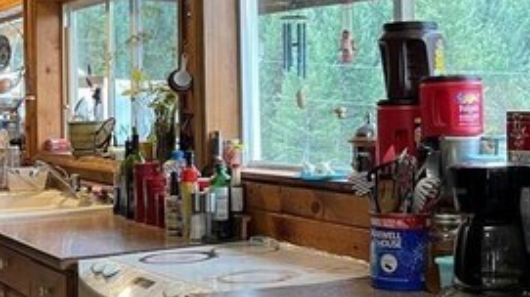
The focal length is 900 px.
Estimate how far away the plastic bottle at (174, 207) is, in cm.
298.2
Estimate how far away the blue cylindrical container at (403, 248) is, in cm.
197.4
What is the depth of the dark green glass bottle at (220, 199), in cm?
284.6
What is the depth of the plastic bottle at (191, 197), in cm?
288.1
